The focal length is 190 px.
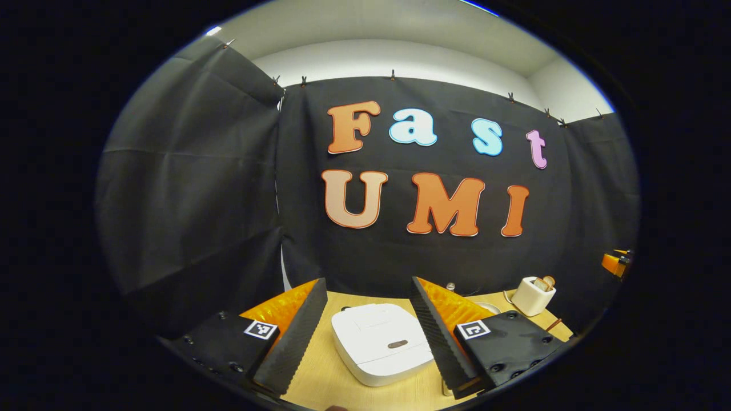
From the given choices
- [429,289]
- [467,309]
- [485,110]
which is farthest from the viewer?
[485,110]

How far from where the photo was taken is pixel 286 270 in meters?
0.971

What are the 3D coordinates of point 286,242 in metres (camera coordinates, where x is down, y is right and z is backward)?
(0.226, -0.443, -0.963)

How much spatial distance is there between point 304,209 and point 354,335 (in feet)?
2.396

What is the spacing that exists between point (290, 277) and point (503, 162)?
4.510 feet

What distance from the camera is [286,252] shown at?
0.964 metres

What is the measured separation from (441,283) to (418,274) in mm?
145

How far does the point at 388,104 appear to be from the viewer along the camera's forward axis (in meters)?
0.760

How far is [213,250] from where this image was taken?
0.485 metres

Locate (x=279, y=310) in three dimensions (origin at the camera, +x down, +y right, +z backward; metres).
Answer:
(0.074, -0.054, -0.090)

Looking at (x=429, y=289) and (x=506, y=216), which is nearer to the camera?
(x=429, y=289)

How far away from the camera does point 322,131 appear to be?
835 millimetres

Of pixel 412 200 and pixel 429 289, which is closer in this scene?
pixel 429 289

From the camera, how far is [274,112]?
2.753ft

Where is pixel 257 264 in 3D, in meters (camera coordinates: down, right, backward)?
(0.308, -0.513, -0.734)

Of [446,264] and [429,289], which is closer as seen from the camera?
[429,289]

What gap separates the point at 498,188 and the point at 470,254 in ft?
1.284

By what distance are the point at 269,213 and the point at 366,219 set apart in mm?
507

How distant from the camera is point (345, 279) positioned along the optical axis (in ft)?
3.000

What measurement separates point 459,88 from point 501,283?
1231 millimetres

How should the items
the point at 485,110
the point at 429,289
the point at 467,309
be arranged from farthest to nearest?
the point at 485,110 > the point at 429,289 > the point at 467,309

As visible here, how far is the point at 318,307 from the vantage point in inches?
4.79

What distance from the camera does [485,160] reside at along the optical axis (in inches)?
27.26
